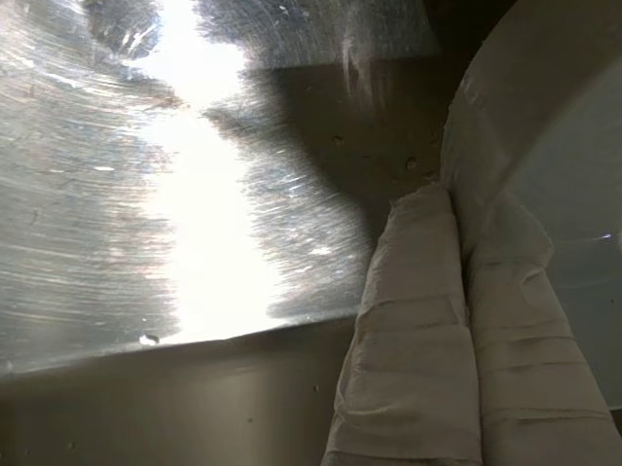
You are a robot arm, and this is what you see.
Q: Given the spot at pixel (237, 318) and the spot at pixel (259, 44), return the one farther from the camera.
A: the spot at pixel (237, 318)
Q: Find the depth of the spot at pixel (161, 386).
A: approximately 23.5 centimetres
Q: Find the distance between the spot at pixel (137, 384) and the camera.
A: approximately 23.3 centimetres
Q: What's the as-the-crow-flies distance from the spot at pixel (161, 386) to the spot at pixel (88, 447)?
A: approximately 3.3 centimetres
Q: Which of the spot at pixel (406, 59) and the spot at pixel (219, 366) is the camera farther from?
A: the spot at pixel (219, 366)
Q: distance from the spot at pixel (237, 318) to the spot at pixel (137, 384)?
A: approximately 4.2 centimetres
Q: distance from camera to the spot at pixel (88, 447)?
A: approximately 23.4 centimetres
